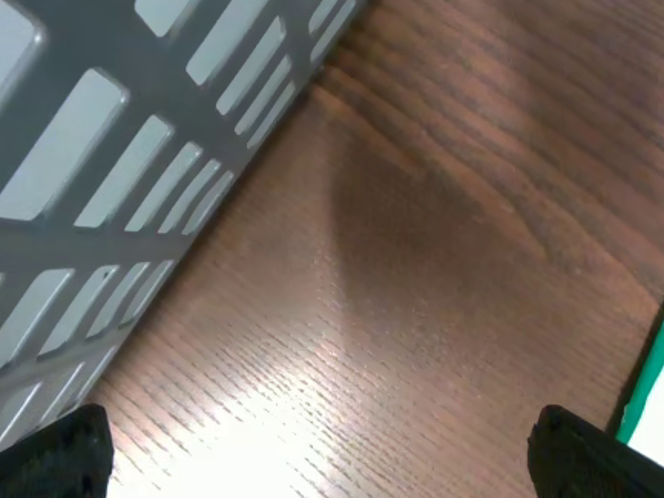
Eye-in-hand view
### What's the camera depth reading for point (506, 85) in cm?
21.4 cm.

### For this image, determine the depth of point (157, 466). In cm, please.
21.5 cm.

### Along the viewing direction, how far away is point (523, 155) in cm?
21.1 cm.

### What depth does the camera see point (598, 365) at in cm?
20.2 cm.

